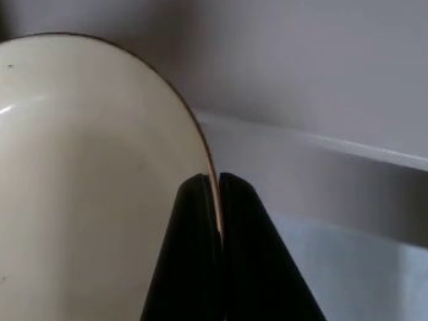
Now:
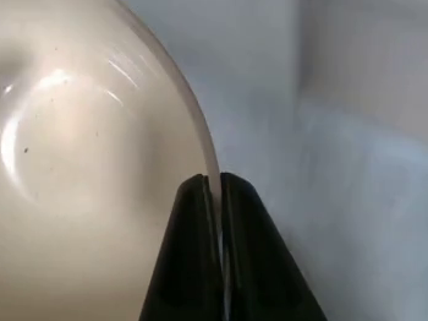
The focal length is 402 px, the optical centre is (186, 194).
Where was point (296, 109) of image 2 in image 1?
hidden
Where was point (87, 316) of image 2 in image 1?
out of view
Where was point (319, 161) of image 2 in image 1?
hidden
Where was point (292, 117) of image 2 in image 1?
hidden
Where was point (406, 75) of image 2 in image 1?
[241, 153]
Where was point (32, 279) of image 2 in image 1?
out of view
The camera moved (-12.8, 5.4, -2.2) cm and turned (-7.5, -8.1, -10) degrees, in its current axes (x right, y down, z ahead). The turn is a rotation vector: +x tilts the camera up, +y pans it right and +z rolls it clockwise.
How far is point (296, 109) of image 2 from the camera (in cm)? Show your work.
In image 1: hidden, so can't triangulate
Estimated depth ≈ 68.5 cm
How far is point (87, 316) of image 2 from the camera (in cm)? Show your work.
In image 1: out of view, so can't triangulate
Estimated depth ≈ 16.1 cm
